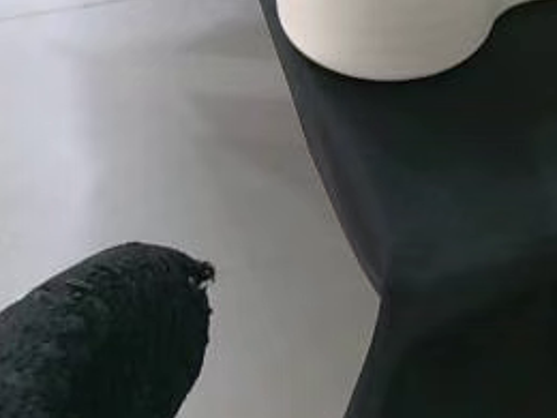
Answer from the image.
(1) If you measured straight from the surface at (549, 1) to the surface at (110, 219) with a ruler, what would you get?
1. 10.5 inches 2. 5.7 inches 3. 35.4 inches 4. 19.3 inches
Solution: 3
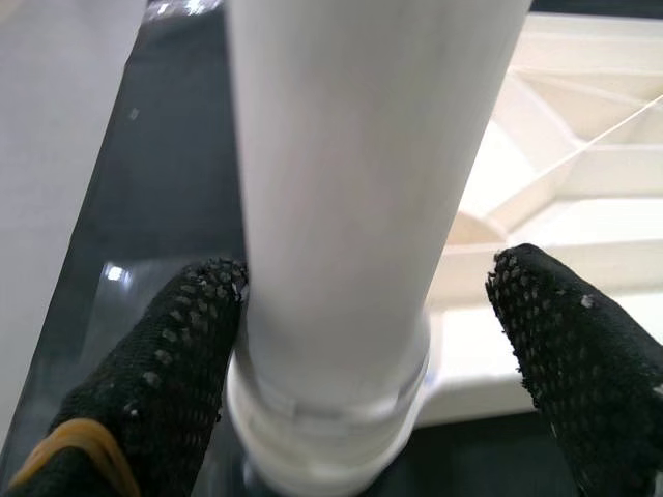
(2) If you measured straight from the surface at (80, 250) to the surface at (292, 459) with a ruler, what would you get?
1. 11.7 inches 2. 24.3 inches 3. 50.6 inches 4. 5.6 inches
Solution: 4
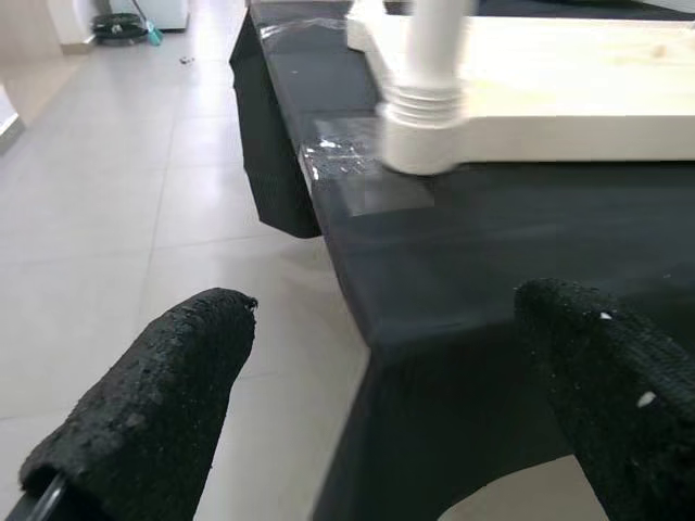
(3) If you measured straight from the surface at (465, 210) to the surface at (566, 164) with a ruler, what would you get?
1. 3.8 inches 2. 1.3 inches 3. 2.2 inches
Solution: 1
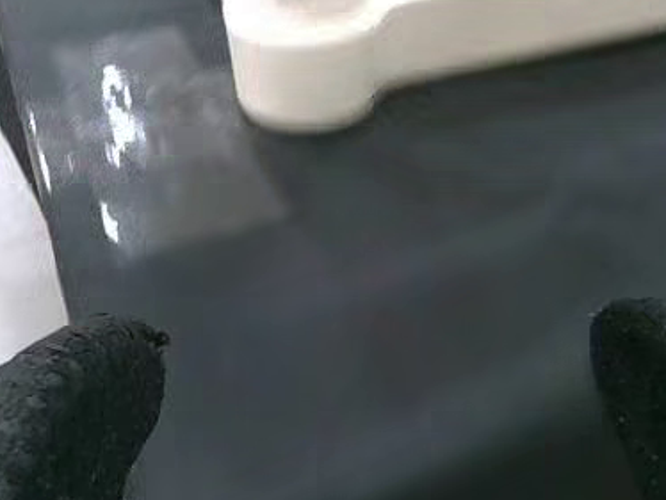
(4) If you measured straight from the surface at (326, 152) to the surface at (81, 193) with a ruler, what would you get?
1. 1.9 inches 2. 1.1 inches 3. 3.4 inches 4. 6.1 inches
Solution: 3
